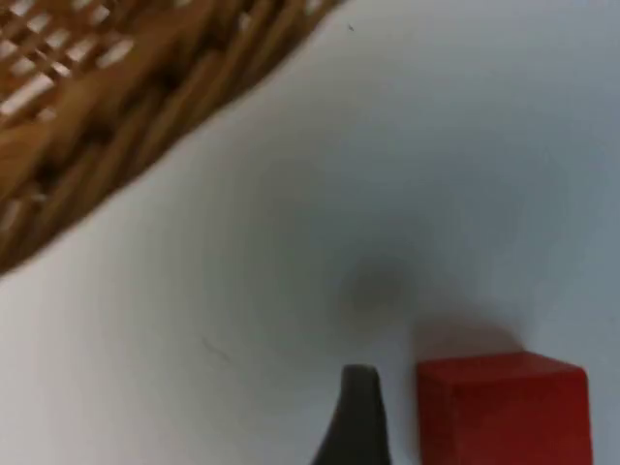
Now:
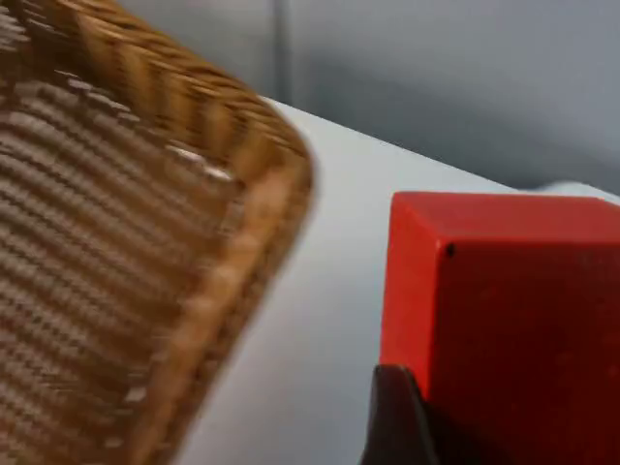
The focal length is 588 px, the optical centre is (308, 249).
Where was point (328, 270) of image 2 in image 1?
out of view
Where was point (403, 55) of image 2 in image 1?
out of view
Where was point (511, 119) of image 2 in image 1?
out of view
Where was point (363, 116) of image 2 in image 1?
out of view
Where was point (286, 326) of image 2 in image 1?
out of view
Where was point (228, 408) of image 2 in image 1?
[377, 16]
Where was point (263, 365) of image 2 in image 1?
out of view
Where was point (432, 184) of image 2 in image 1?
out of view
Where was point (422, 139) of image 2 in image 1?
out of view
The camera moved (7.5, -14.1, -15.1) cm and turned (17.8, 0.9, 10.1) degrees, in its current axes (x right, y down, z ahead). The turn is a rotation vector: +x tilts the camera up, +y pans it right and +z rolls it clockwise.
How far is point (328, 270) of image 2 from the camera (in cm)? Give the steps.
Same point in image 1: out of view, so can't triangulate
Depth by eye ≈ 48.3 cm
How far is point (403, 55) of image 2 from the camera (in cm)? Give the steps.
Same point in image 1: out of view, so can't triangulate
Depth by eye ≈ 52.7 cm
